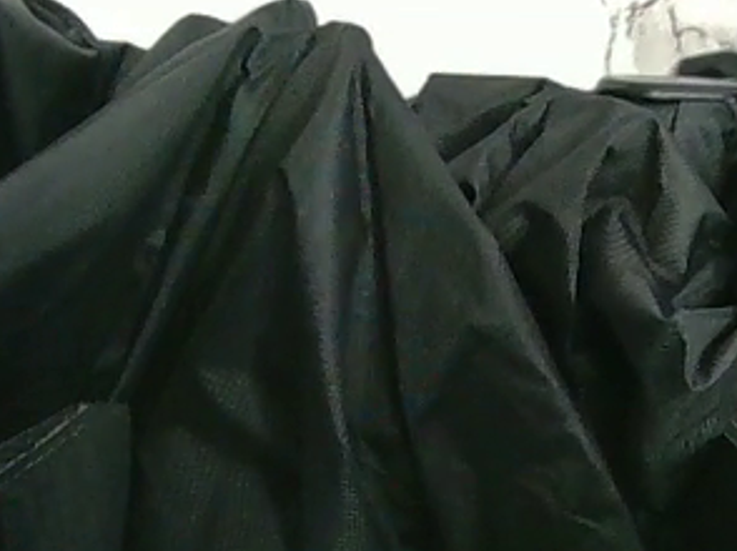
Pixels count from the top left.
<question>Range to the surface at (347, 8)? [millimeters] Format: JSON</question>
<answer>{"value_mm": 155}</answer>
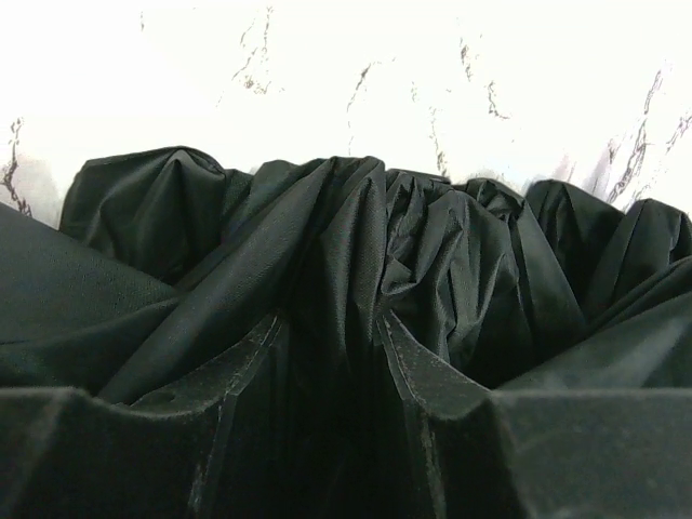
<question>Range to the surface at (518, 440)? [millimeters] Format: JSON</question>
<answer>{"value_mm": 34}</answer>
